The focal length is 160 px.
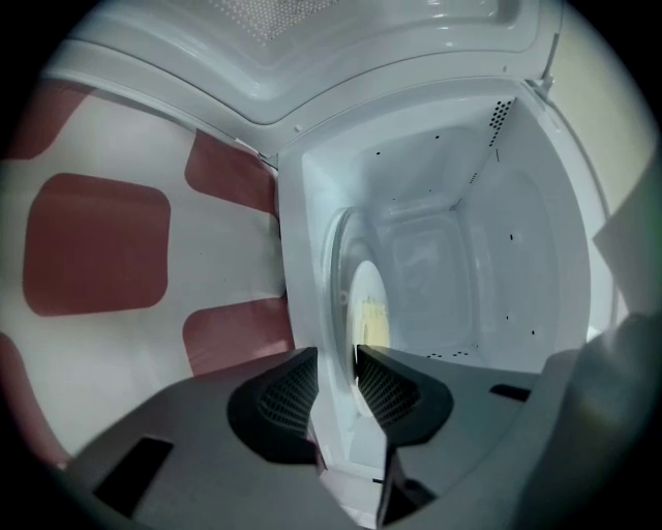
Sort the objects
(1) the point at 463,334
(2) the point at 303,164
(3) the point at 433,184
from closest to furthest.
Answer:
(2) the point at 303,164, (3) the point at 433,184, (1) the point at 463,334

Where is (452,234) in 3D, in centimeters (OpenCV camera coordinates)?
(23.5, -6.7, 26.1)

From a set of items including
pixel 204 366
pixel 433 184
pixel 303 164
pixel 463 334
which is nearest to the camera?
pixel 204 366

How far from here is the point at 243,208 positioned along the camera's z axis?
4.36 inches

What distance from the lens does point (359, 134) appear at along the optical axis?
0.311 feet

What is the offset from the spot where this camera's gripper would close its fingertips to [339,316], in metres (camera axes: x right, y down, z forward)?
(-0.003, -0.016, 0.008)

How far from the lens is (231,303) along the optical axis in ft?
0.307

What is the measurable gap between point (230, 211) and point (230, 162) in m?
0.046

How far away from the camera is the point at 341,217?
0.155 meters

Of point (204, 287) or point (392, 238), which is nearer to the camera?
point (204, 287)

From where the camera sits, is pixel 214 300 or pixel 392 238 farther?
pixel 392 238

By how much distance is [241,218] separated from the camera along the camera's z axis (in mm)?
109

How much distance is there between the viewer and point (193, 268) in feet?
0.247

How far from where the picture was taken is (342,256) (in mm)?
141

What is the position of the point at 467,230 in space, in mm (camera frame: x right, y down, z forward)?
(247, -70, 233)

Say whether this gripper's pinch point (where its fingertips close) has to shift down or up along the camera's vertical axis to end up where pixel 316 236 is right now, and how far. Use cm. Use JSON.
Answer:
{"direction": "up", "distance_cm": 7.7}

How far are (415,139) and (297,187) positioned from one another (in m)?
0.124

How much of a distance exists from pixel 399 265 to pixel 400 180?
6.85 inches

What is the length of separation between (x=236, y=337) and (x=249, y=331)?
1.1 centimetres

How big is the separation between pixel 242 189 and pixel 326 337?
13.4 centimetres

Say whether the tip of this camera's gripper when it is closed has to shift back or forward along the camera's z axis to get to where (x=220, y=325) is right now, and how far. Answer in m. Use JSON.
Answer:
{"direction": "back", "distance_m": 0.026}

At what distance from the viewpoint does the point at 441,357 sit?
0.771 ft

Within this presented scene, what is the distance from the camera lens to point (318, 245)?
0.114 metres

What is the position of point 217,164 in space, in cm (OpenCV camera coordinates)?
(-8.8, -8.0, 9.1)

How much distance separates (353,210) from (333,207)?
3.8 centimetres

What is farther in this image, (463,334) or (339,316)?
(463,334)

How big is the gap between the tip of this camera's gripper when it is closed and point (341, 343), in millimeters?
9
